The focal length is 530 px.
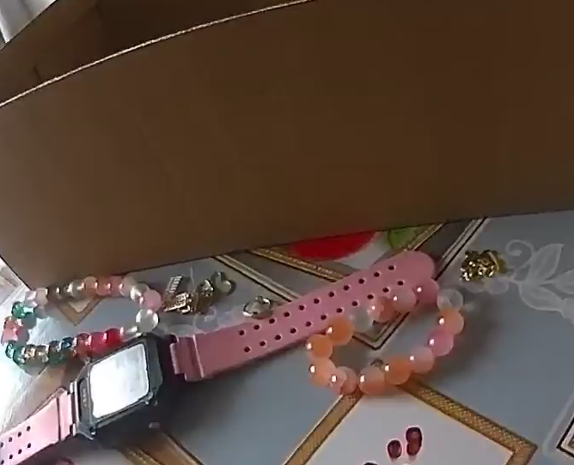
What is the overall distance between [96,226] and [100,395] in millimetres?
92

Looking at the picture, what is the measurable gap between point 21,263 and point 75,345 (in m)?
0.08

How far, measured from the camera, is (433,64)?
185 mm

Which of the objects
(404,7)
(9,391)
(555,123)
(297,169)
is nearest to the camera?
(404,7)

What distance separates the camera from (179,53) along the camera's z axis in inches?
7.47

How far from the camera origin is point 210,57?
191mm

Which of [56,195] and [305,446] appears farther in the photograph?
[56,195]

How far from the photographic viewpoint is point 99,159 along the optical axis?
232 mm

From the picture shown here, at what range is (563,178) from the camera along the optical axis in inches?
8.58

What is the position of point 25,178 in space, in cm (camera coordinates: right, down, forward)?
(-13.3, -3.2, 24.4)

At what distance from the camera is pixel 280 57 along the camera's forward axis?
18.9cm

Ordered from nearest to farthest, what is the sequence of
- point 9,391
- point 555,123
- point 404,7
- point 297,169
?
point 404,7, point 555,123, point 297,169, point 9,391

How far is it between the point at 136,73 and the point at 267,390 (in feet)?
0.46

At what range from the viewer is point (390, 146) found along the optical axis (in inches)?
8.52

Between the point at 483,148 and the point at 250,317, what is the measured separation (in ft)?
0.42

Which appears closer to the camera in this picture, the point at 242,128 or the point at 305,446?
the point at 305,446

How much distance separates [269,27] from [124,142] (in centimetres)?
8.5

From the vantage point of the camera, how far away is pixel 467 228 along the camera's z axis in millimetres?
241

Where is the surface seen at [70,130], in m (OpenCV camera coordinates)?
(-0.098, -0.048, 0.220)

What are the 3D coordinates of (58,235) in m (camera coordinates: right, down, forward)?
(-0.127, -0.003, 0.275)

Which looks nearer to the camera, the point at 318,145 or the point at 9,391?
the point at 318,145

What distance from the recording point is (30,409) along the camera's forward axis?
25.4cm

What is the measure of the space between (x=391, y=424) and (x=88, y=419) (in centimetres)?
13.2
